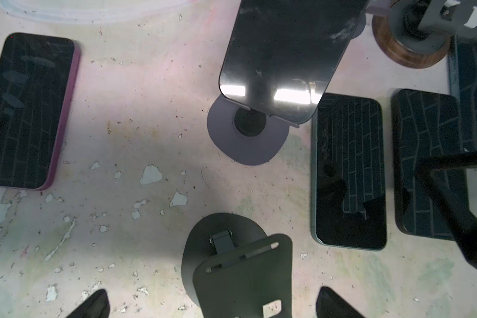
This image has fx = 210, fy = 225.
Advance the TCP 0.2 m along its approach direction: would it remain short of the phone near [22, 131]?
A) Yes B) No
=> B) No
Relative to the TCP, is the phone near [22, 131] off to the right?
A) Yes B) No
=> B) No
